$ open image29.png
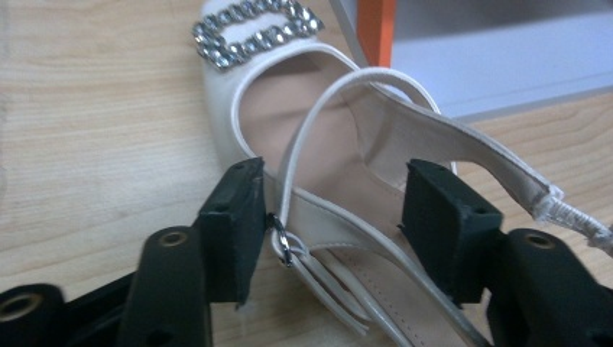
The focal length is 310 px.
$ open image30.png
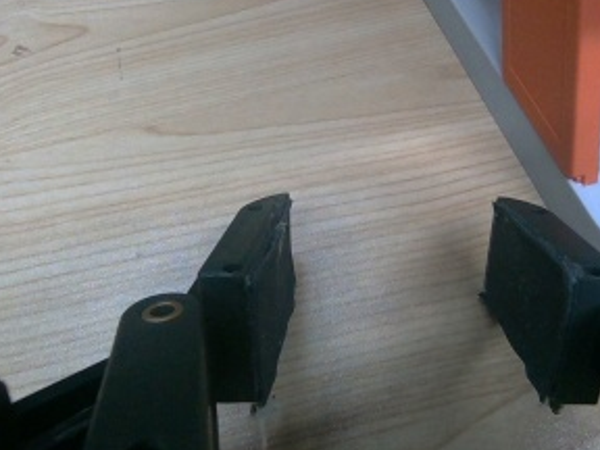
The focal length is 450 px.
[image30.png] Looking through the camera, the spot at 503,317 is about 9 cm away.
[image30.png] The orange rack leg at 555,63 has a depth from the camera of 10 cm.
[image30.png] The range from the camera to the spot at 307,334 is 10 cm.
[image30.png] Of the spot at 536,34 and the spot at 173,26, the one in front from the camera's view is the spot at 536,34.
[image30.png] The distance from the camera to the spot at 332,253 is 11 cm.
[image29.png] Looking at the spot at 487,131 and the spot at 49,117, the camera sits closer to the spot at 49,117.
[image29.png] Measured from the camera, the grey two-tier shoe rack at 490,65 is 21 cm away.
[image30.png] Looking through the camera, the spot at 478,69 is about 13 cm away.
